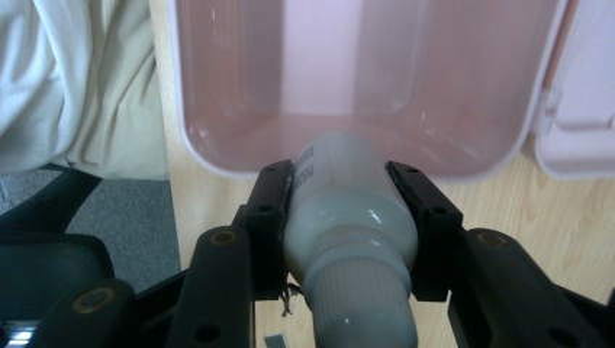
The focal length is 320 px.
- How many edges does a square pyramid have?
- A square pyramid has eight edges.
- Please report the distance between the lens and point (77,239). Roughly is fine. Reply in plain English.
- It's roughly 289 mm from the lens.
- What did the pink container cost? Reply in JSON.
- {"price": null, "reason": "The price can't be told from the photo."}
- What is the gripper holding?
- It is holding a pale bottle with a ribbed cap.
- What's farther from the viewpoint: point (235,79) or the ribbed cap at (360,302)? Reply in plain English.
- Point (235,79), by depth.
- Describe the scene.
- A black gripper holds a pale bottle with a ribbed cap above a light wood-grain surface. An open pink plastic container sits just beyond it. Pale fabric and a grey floor are visible on the left.
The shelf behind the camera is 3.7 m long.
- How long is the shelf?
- The shelf is 3.7 m long.
